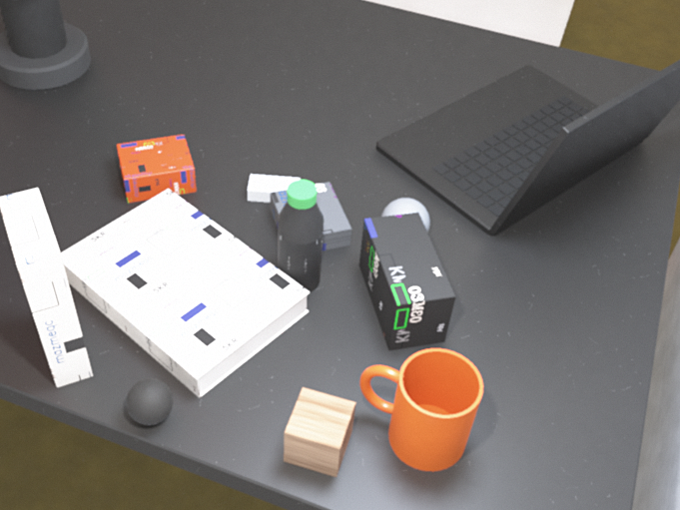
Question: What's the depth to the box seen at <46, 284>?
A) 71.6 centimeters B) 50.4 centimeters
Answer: A)

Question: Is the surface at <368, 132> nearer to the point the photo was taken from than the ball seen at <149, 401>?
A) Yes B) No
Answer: B)

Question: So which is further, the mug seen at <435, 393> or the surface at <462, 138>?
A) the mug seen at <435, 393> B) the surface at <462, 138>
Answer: B)

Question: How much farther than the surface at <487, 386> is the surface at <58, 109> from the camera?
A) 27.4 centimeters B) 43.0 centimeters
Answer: A)

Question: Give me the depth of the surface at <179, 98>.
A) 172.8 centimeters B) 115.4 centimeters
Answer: B)

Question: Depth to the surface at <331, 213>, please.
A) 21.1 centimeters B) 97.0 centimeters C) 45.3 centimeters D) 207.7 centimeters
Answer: B)

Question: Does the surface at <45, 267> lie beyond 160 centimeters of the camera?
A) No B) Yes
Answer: A)

